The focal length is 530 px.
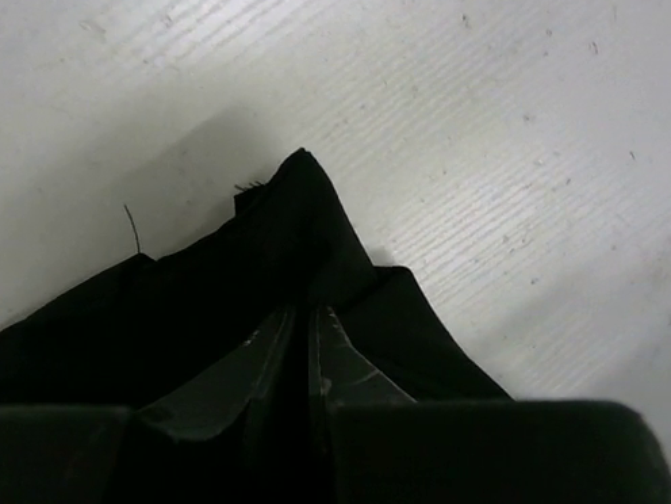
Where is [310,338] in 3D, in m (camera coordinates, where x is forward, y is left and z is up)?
(0.116, 0.006, -0.019)

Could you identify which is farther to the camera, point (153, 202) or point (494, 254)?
point (494, 254)

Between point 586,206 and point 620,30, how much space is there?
0.205ft

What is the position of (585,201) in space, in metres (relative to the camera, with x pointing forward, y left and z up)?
(0.201, -0.095, 0.019)

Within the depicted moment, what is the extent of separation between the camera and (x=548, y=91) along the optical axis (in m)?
0.185

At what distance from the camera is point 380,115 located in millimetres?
174

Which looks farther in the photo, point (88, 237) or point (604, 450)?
point (88, 237)

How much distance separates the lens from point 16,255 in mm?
159

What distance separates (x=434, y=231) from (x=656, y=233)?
0.098 meters

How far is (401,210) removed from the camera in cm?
18.5

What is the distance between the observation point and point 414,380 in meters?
0.198

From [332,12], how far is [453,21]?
0.132 ft

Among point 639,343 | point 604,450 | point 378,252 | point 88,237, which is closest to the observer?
point 604,450

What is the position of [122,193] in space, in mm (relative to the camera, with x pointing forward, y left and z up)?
(162, 65, 18)

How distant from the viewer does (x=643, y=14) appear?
0.185 metres

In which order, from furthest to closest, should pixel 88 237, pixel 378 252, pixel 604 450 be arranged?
pixel 378 252 → pixel 88 237 → pixel 604 450

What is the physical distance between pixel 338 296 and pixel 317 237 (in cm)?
2.2

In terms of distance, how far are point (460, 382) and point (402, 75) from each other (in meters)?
0.115

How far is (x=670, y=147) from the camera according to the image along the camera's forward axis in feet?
0.668

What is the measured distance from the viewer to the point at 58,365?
16.8 cm

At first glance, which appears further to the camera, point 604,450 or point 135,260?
point 135,260

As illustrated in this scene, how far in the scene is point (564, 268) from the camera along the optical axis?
20.8 centimetres

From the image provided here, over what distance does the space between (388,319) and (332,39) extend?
0.314 ft
